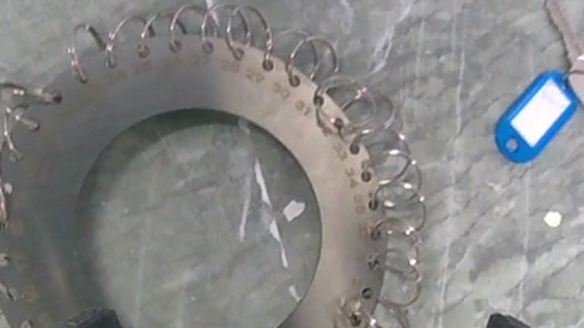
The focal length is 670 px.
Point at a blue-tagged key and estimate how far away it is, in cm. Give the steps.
Position in the image: (533, 117)
Edges: (517, 99), (555, 134)
Size in pixels = √((555 - 517)² + (134 - 99)²) = 52 px
Actual size ≈ 2.2 cm
Distance from the camera = focal length × actual size / size in pixels = 670 × 2.2 / 52 = 28.3 cm
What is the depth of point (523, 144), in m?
0.281
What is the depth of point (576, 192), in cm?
28.8
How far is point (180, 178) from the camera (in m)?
0.244
